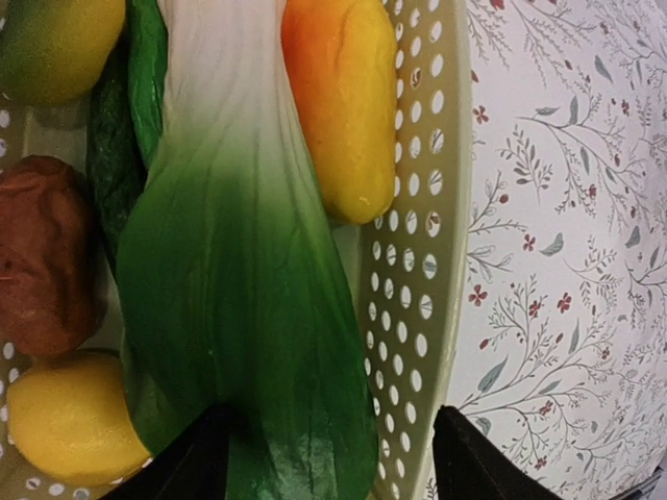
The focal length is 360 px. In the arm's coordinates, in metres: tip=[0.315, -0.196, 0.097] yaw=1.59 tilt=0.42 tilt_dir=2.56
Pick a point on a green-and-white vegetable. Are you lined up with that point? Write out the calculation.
Green-and-white vegetable: pixel (240, 313)
Spot straight below the gripper: (326, 414)
Gap right in the image ≈ -0.023 m
Gap up in the image ≈ 0.034 m
Image right, in the arm's axes = (cos(yaw), sin(yaw)) = (cos(1.59), sin(1.59)) = (-0.019, 1.000)
Image up, in the arm's axes = (-sin(yaw), cos(yaw)) = (-1.000, -0.019)
Move = gap right · image right + gap up · image up = -0.023 · (-0.019, 1.000) + 0.034 · (-1.000, -0.019) = (-0.034, -0.024) m
Target = tip + move = (0.315, -0.196) + (-0.034, -0.024) = (0.281, -0.220) m
Distance to move = √((-0.034)² + (-0.024)²) = 0.042 m
Lined up (within 0.02 m)? 0.042 ≥ 0.02, so no
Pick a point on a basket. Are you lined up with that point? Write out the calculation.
Basket: pixel (403, 259)
Spot straight below the gripper: (326, 414)
Gap right in the image ≈ 0.041 m
Gap up in the image ≈ 0.041 m
Image right, in the arm's axes = (cos(yaw), sin(yaw)) = (cos(1.59), sin(1.59)) = (-0.019, 1.000)
Image up, in the arm's axes = (-sin(yaw), cos(yaw)) = (-1.000, -0.019)
Move = gap right · image right + gap up · image up = 0.041 · (-0.019, 1.000) + 0.041 · (-1.000, -0.019) = (-0.042, 0.040) m
Target = tip + move = (0.315, -0.196) + (-0.042, 0.040) = (0.273, -0.156) m
Distance to move = √((-0.042)² + 0.040²) = 0.058 m
Lined up (within 0.02 m)? 0.058 ≥ 0.02, so no
